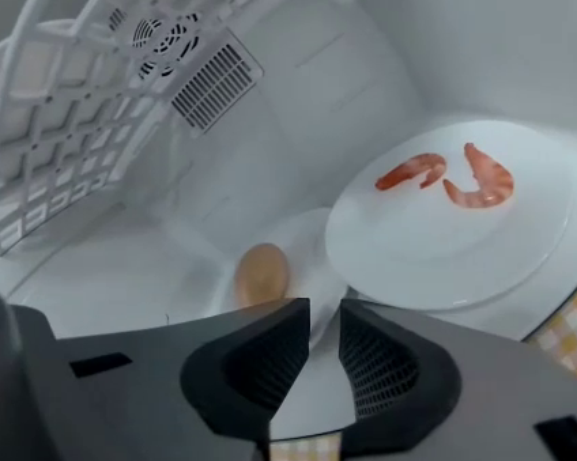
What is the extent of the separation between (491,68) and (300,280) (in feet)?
0.668

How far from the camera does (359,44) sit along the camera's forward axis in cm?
14.5

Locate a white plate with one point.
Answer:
(432, 252)

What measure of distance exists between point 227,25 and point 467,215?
246 millimetres

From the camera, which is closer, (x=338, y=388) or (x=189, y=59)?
(x=338, y=388)

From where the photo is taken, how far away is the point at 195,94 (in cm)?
18.4

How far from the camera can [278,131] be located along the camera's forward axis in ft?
0.658

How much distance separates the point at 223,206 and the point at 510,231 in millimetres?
259

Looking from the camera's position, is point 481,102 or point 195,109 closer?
point 481,102

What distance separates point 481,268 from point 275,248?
0.137 metres

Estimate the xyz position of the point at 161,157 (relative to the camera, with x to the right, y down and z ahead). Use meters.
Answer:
(-0.152, -0.081, 0.220)

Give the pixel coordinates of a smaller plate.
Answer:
[305, 248]

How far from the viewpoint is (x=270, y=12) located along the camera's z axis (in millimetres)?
137

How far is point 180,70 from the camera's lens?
0.157 meters

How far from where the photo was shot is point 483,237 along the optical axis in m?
0.071

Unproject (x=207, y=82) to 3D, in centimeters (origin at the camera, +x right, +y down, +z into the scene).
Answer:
(-8.9, -14.8, 17.8)

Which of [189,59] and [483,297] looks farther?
[189,59]

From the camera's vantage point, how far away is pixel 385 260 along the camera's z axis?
0.107 meters

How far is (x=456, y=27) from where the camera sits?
66 millimetres
